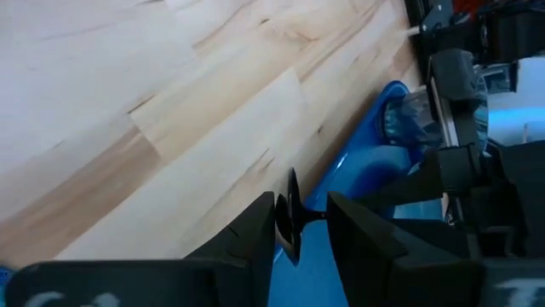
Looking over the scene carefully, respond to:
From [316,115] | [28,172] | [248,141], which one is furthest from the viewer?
[316,115]

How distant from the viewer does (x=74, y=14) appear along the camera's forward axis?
0.466 feet

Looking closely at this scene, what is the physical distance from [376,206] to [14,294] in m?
0.171

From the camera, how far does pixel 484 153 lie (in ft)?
0.514

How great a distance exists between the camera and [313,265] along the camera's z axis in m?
0.281

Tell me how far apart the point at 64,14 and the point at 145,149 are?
0.258ft

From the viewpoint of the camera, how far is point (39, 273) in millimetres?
35

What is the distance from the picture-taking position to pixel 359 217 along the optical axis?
0.080 meters

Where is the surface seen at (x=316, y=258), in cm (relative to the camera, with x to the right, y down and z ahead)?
(4.3, 10.5, 28.4)

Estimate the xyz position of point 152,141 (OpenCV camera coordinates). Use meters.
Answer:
(-0.076, -0.009, 0.170)

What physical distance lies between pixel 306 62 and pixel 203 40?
11.6 centimetres

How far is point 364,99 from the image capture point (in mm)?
361

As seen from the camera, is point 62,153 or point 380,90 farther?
point 380,90

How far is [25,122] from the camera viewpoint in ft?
0.423

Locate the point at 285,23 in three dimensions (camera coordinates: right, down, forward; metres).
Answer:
(0.010, -0.123, 0.254)

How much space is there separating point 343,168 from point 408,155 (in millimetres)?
196

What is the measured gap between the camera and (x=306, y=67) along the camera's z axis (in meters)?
0.277

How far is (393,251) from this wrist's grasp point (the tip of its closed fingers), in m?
0.051

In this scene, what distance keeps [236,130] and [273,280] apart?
0.442ft

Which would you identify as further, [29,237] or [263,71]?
[263,71]

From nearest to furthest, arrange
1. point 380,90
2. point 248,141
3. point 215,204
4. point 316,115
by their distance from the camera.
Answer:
point 215,204
point 248,141
point 316,115
point 380,90

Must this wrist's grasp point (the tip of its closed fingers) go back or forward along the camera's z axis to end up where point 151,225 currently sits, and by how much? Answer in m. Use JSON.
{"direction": "forward", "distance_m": 0.060}

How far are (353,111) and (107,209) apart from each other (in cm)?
28.1

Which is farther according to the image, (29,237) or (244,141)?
(244,141)

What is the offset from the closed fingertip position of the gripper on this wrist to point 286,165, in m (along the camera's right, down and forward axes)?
(0.001, -0.011, 0.146)

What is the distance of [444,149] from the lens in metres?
0.159

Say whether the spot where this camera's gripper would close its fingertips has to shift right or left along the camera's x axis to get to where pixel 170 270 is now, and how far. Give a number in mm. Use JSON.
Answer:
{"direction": "left", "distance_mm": 23}
